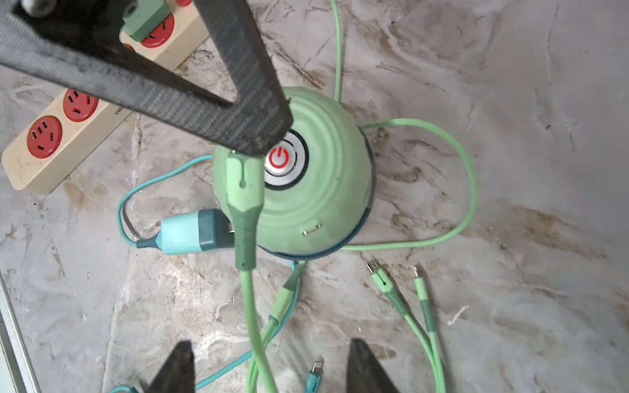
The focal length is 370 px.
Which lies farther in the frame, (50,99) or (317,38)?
(50,99)

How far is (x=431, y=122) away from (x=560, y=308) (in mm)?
133

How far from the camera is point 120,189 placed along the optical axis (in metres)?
0.31

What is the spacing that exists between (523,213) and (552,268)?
3.4 centimetres

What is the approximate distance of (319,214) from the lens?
6.73 inches

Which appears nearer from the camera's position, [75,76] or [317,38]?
[75,76]

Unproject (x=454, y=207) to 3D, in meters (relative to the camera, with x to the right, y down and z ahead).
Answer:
(0.095, 0.005, 0.272)

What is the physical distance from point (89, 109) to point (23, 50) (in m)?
0.26

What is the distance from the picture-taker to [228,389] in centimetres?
28.1

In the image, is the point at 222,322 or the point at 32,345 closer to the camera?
the point at 222,322

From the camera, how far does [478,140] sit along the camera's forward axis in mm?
274

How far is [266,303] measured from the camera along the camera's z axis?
0.930 feet

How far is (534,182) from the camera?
0.874ft

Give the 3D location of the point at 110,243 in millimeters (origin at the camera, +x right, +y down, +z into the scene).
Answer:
(-177, 37, 308)

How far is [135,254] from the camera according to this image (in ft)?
0.99

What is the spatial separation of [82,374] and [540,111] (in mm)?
394

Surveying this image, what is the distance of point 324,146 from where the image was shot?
172 millimetres
